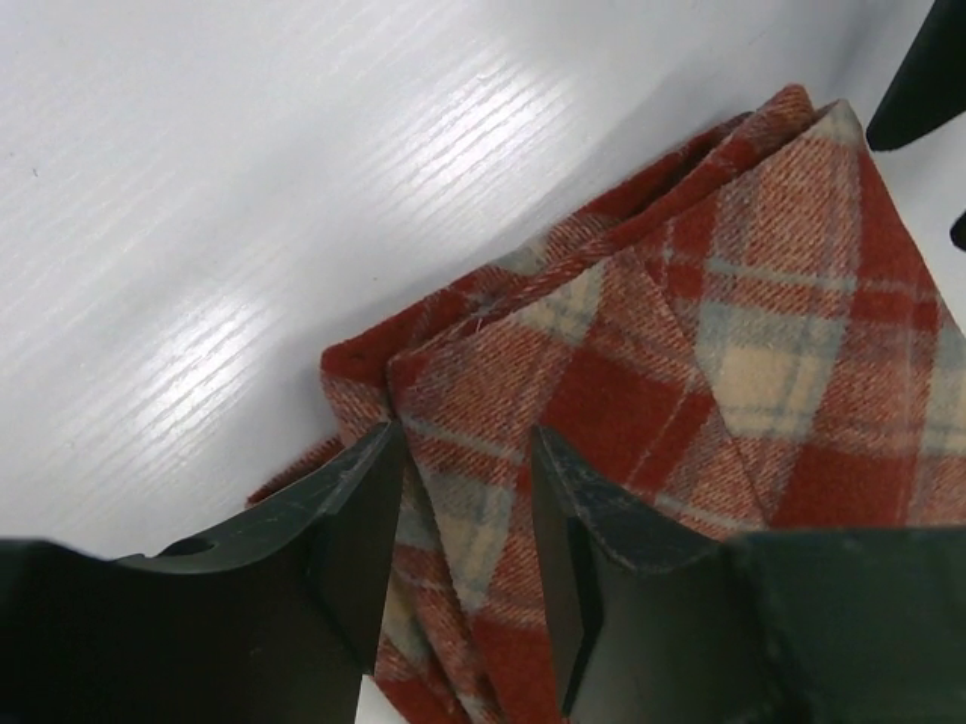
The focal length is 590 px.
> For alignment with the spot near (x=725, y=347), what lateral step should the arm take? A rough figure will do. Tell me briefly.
Close to 8 cm right.
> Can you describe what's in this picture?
A folded red and cream plaid cloth lies on a smooth pale grey surface, with dark gripper fingers reaching over it from the bottom and more dark tips at the right edge.
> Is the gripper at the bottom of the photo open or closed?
The gripper is open.
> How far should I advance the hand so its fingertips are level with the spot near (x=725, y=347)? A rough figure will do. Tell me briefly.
3 cm.
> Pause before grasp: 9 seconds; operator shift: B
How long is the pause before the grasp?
9 seconds
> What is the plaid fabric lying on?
a pale grey surface
